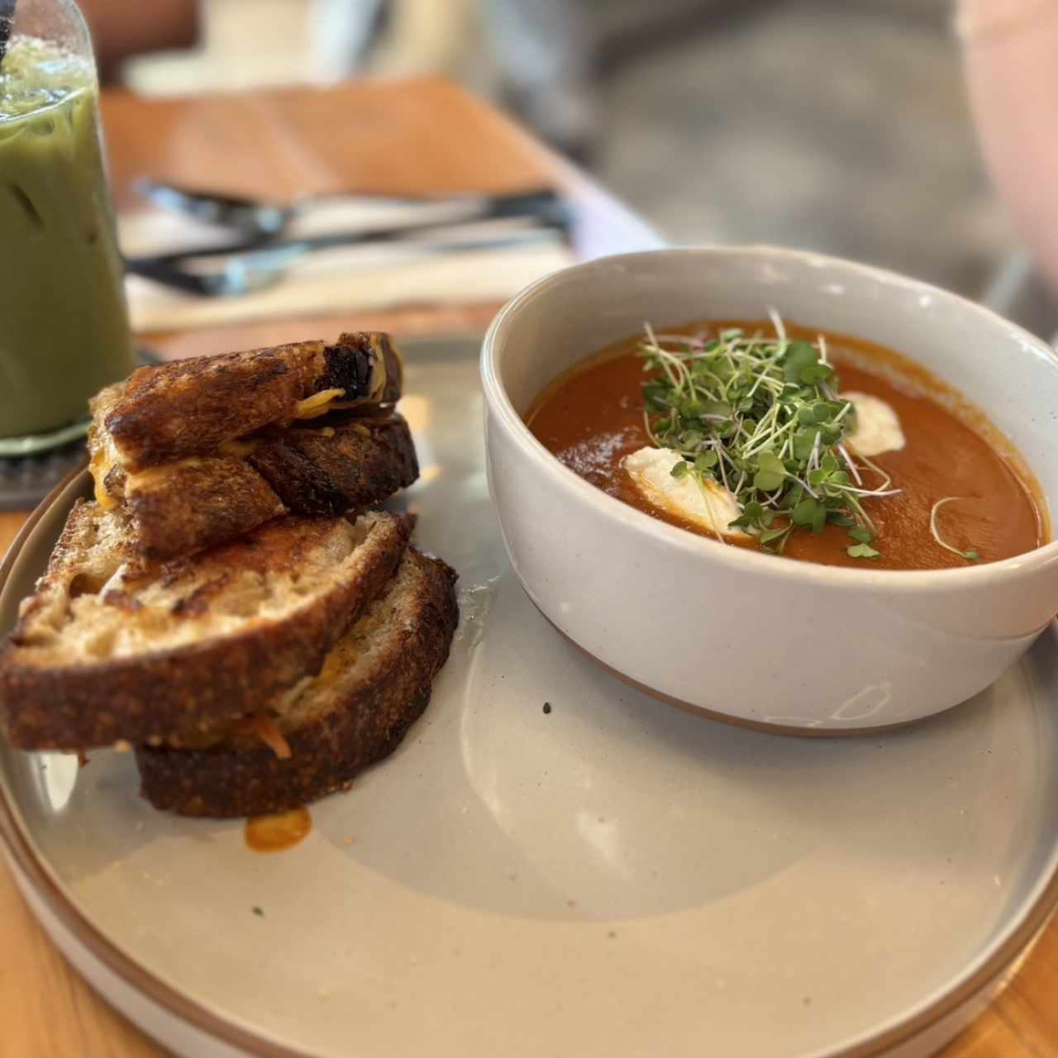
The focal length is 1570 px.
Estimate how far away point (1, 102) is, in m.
0.425
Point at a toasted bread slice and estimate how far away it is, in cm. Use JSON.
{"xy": [324, 710], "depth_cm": 36.7}
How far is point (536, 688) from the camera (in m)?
0.396
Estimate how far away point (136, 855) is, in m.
0.352
